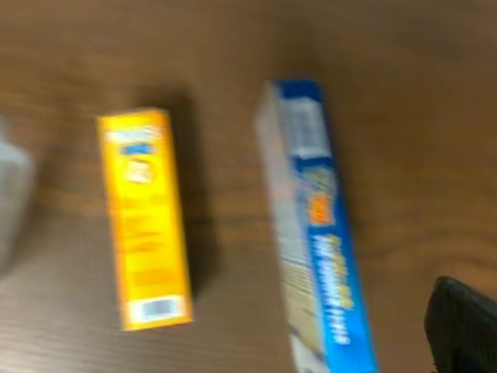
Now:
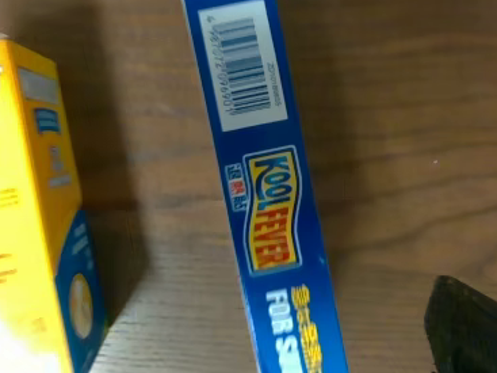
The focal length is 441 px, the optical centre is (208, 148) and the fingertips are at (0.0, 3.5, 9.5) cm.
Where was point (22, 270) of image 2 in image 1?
[166, 243]
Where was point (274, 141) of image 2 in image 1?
[321, 164]
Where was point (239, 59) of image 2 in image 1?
[303, 124]
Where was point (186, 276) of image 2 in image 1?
[242, 270]
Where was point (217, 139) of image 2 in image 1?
[292, 161]
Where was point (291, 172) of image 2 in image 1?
[332, 181]
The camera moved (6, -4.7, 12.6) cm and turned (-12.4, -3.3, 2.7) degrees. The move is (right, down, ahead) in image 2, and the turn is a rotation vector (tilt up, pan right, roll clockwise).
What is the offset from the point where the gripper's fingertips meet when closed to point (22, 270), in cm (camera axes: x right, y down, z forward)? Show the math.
In image 1: (166, 243)
Lens distortion: small
Without the rotation = (166, 243) rotated by (12.4, 3.3, -2.7) degrees = (194, 147)
Disparity in x = 194 - 22 = 172 px
Pixels from centre = 194 - 208 = -14 px
Depth = (focal length * move right - pixels from centre * move ahead) / disparity = (441 * 6 - (-14) * 12.6) / 172 = (2646 - (-176.4)) / 172 = 2822.4 / 172 = 16.4 cm
Right of the camera = (x - centre x) * depth / focal length = (22 - 208) * 16.4 / 441 = -6.9 cm
Down from the camera = (y - centre y) * depth / focal length = (270 - 148) * 16.4 / 441 = 4.5 cm
From the fingertips = (right, down, depth) - fingertips = (-6.9, 4.5, 16.4) - (0.0, 3.5, 9.5) = (-6.9, 1.0, 6.9) cm
Is that point where the fingertips would close? no
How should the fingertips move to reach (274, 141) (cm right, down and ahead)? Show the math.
In image 1: (321, 164)
Lens distortion: small
Without the rotation = (321, 164) rotated by (12.4, 3.3, -2.7) degrees = (349, 61)
Disparity in y = 61 - 141 = -80 px
Pixels from centre = 61 - 148 = -87 px
Depth = (focal length * move down - pixels from centre * move ahead) / disparity = (441 * (-4.7) - (-87) * 12.6) / (-80) = (-2072.7 - (-1096.2)) / (-80) = -976.5 / (-80) = 12.2 cm
Right of the camera = (x - centre x) * depth / focal length = (274 - 208) * 12.2 / 441 = 1.8 cm
Down from the camera = (y - centre y) * depth / focal length = (141 - 148) * 12.2 / 441 = -0.2 cm
From the fingertips = (right, down, depth) - fingertips = (1.8, -0.2, 12.2) - (0.0, 3.5, 9.5) = (1.8, -3.7, 2.7) cm
Is that point where the fingertips would close? no
